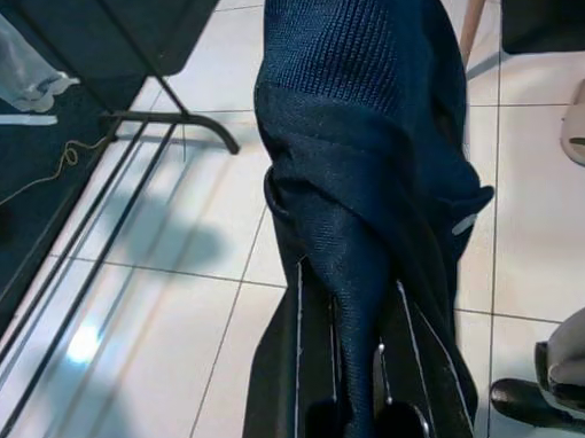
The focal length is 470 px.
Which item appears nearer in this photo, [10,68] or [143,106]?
[10,68]

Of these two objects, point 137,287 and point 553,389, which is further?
point 137,287

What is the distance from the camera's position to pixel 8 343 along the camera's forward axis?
3.576 ft

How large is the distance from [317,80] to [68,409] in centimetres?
108.2

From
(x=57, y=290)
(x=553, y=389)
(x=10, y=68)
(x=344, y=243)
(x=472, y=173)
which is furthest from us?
(x=57, y=290)

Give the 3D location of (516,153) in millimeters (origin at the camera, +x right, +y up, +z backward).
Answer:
(505, 149, -1016)

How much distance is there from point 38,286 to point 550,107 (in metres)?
1.309

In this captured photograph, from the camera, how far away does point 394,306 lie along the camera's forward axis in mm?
77

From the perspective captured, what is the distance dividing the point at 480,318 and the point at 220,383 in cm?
51.4

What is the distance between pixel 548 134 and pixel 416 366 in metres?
1.126

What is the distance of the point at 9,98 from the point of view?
0.859 metres

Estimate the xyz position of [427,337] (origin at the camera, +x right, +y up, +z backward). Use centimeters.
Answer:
(2.1, -1.9, -7.3)

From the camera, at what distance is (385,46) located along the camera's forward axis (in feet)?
0.332

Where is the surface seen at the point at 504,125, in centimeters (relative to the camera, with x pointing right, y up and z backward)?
(49.9, 22.1, -106.1)

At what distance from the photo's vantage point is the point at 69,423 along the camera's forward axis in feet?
3.155

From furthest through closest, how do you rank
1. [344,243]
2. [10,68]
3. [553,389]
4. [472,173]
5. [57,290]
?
1. [57,290]
2. [10,68]
3. [553,389]
4. [472,173]
5. [344,243]

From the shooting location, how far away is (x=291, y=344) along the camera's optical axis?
0.071 m

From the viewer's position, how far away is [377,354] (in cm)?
7.1

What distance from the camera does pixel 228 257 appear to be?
106.3 cm

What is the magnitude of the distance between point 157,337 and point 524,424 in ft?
2.355

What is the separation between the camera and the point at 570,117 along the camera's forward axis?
985mm

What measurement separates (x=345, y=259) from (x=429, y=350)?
1.9cm

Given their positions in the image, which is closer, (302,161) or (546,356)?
(302,161)
